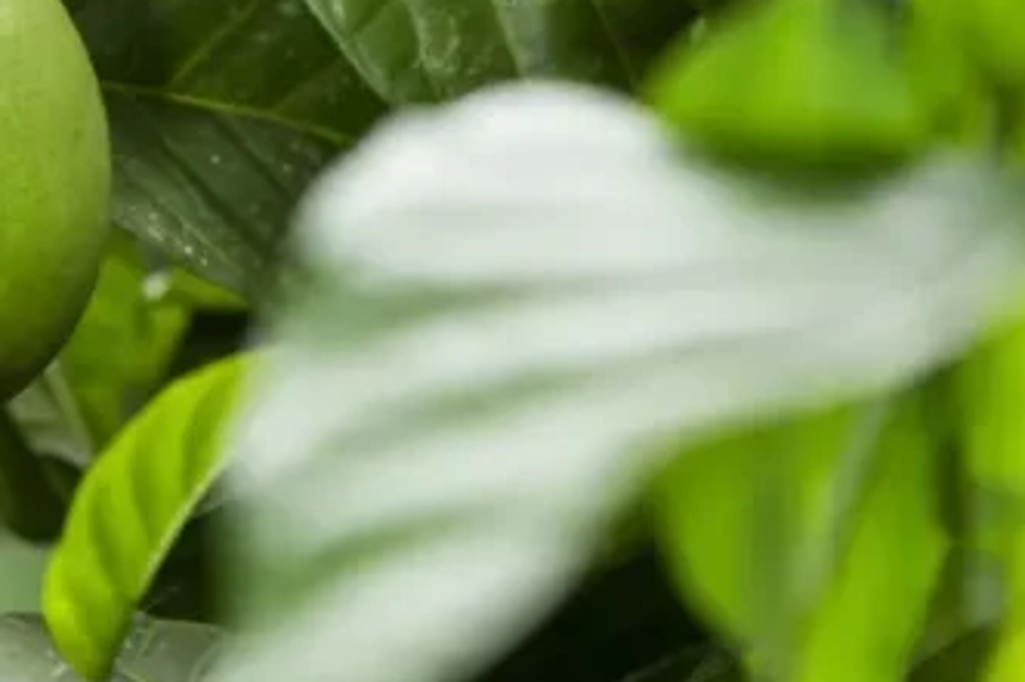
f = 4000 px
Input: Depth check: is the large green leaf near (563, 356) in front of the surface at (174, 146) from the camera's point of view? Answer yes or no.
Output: Yes
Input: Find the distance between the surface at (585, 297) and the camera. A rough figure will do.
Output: 16 inches
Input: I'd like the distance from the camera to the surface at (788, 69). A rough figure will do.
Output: 17 inches
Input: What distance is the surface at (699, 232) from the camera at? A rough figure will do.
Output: 17 inches
